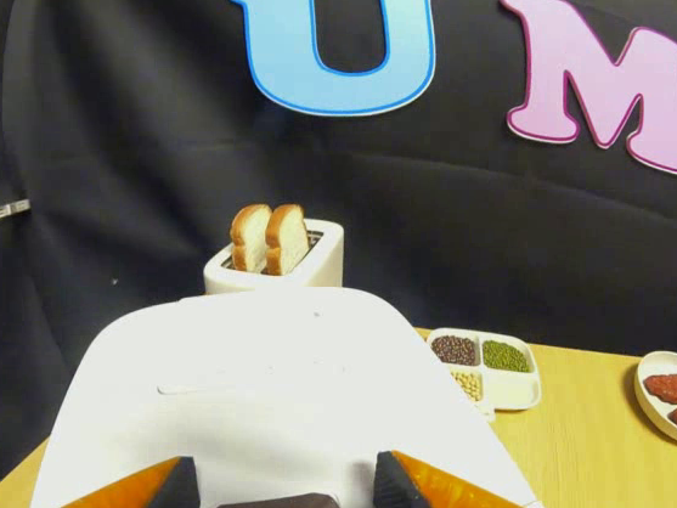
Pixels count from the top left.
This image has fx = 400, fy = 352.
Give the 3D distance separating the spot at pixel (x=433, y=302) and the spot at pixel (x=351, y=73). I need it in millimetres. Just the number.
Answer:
420
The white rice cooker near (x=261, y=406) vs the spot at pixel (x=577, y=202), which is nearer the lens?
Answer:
white rice cooker near (x=261, y=406)
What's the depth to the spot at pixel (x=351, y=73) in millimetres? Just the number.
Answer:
519
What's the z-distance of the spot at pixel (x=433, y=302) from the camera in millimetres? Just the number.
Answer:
617
